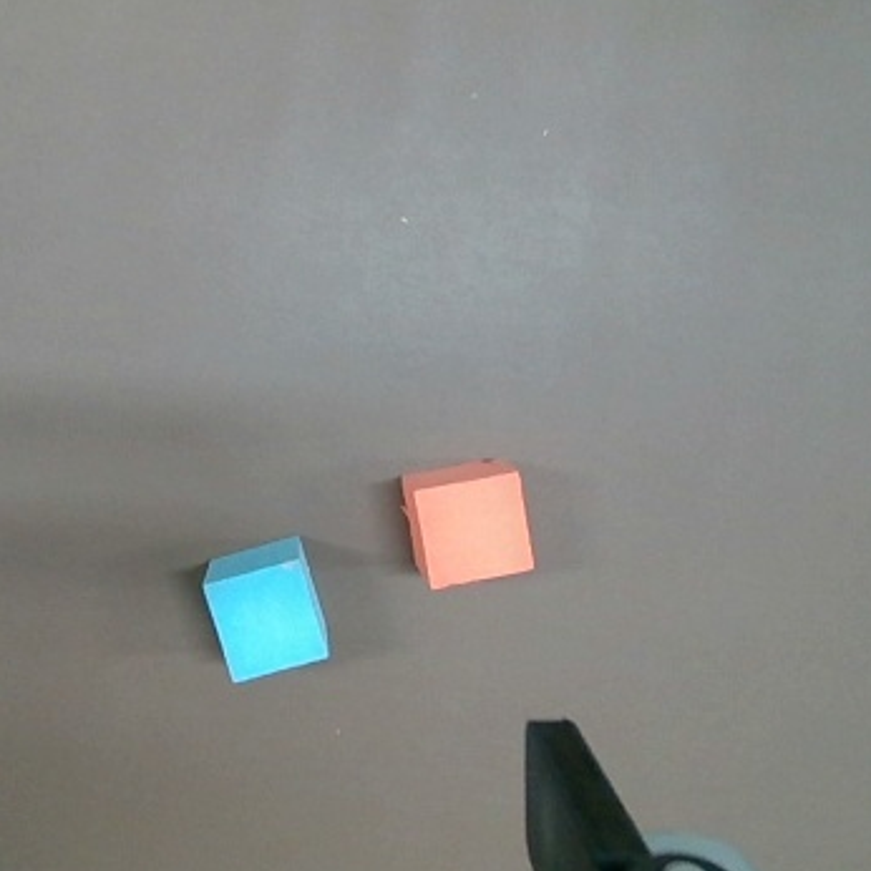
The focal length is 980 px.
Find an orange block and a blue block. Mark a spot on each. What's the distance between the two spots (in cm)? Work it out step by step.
Orange block: at (464, 509), depth: about 55.7 cm
Blue block: at (258, 590), depth: about 56.1 cm
Difference in the image plane: about 12.7 cm
Depth difference = 56.1 - 55.7 = 0.4 cm
Total distance = sqrt(difference in the image plane^2 + depth difference^2) = sqrt(12.7^2 + 0.4^2) = 12.7 cm
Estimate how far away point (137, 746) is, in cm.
62.4
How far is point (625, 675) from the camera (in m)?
0.626
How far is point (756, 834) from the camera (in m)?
0.636
